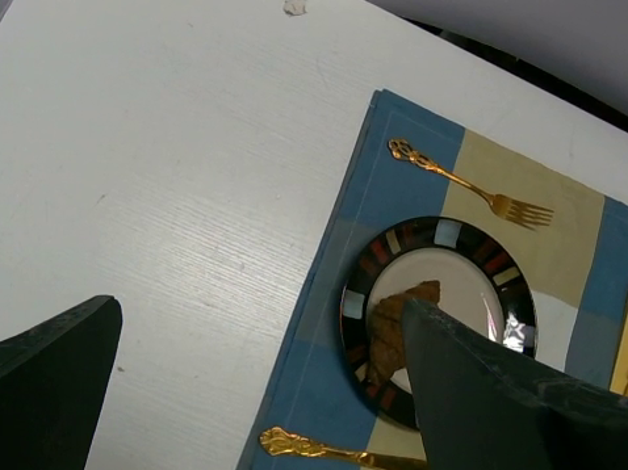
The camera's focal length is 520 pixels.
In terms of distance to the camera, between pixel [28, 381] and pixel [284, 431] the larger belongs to pixel [284, 431].
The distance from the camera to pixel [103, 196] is 0.497 meters.
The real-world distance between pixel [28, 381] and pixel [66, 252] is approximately 0.424 meters.
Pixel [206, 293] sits 0.504 meters from the camera.
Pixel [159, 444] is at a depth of 0.464 meters.
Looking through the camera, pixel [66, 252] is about 0.477 meters away.
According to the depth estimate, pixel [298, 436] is 0.498 meters from the camera.
